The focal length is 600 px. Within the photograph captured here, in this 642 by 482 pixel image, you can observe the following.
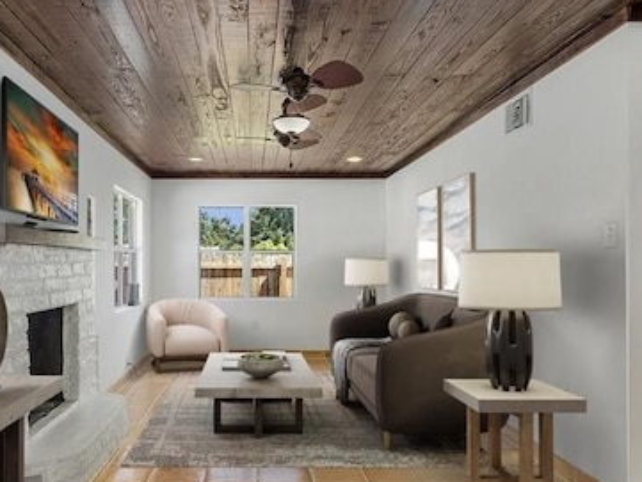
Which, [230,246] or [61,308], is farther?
[230,246]

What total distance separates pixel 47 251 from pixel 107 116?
1639 mm

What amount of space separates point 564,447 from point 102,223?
395 centimetres

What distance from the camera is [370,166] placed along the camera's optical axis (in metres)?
7.60

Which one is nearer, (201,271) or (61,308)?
(61,308)

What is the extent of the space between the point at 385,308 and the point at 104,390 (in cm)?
277

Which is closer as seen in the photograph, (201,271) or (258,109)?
(258,109)

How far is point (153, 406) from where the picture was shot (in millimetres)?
4972

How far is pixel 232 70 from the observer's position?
11.9 feet

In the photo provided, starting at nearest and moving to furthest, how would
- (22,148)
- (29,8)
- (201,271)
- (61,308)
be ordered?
(29,8), (22,148), (61,308), (201,271)

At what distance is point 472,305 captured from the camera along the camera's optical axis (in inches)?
131

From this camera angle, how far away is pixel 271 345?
25.9ft

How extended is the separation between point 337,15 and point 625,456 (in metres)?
2.51

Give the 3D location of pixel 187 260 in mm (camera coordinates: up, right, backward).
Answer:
(-259, -1778, -7799)

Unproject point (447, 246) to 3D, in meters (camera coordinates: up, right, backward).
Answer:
(-0.05, 1.13, -5.75)

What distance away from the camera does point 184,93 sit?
13.5 ft

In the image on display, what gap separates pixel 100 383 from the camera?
497cm

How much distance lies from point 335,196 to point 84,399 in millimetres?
4807

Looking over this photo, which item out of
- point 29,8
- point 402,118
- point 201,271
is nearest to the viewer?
point 29,8

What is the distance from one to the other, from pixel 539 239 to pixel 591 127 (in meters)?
0.83

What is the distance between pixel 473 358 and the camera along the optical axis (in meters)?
4.00

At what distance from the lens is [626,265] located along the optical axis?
122 inches

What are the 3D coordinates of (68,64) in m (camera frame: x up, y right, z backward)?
(1.05, -1.51, -3.45)
